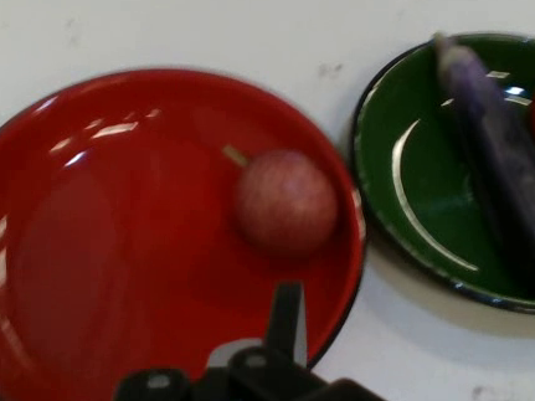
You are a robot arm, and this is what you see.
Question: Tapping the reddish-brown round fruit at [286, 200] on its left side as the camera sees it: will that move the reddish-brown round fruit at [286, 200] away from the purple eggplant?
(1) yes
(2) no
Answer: 2

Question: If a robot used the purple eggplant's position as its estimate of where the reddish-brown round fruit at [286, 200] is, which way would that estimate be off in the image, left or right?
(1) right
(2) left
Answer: 1

